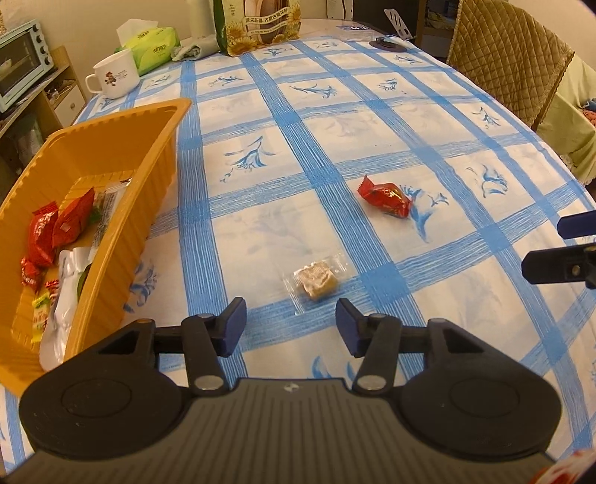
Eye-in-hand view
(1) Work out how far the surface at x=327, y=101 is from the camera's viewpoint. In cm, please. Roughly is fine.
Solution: 32 cm or so.
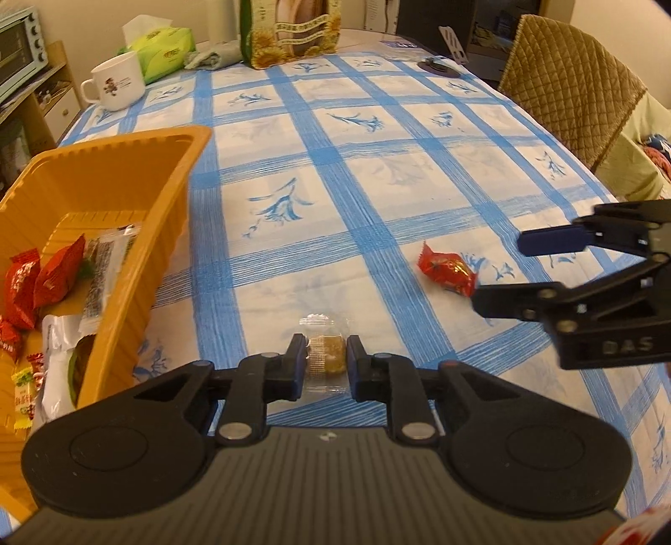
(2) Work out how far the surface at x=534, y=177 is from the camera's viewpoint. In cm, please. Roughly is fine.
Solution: 29 cm or so.
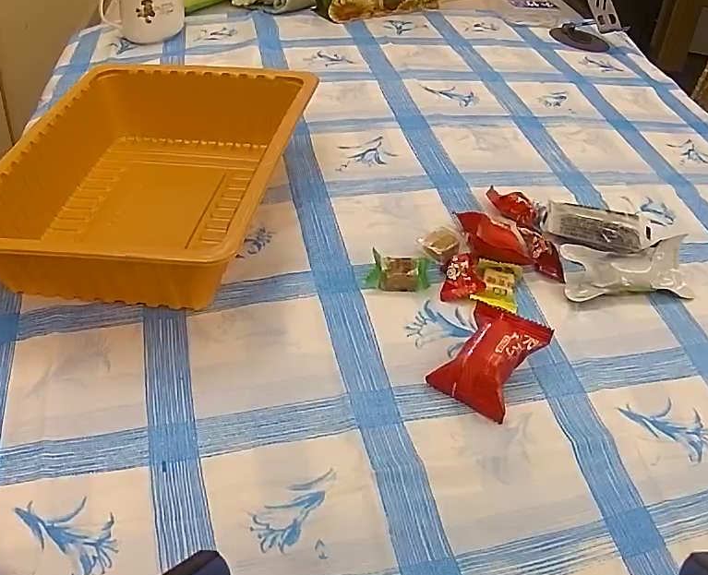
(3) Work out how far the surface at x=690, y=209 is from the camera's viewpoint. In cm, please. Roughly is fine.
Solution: 58 cm or so.
